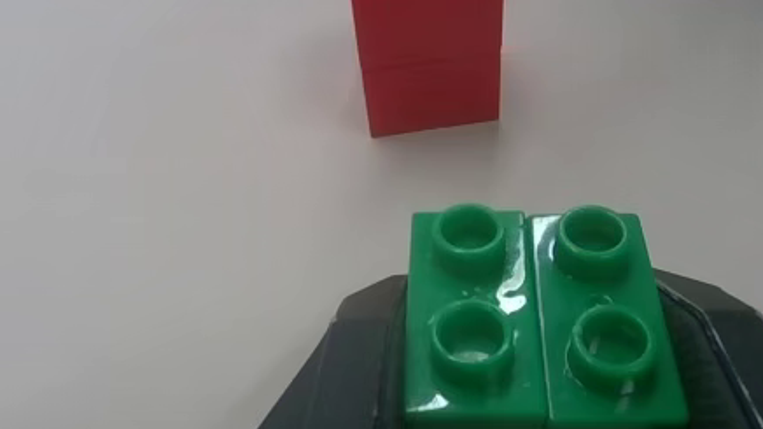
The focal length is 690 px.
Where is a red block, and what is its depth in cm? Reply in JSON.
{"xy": [424, 13], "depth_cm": 14.8}
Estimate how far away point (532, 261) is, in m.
0.088
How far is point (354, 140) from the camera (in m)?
0.169
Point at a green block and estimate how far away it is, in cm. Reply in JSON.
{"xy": [531, 347], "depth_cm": 7.9}
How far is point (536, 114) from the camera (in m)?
0.170
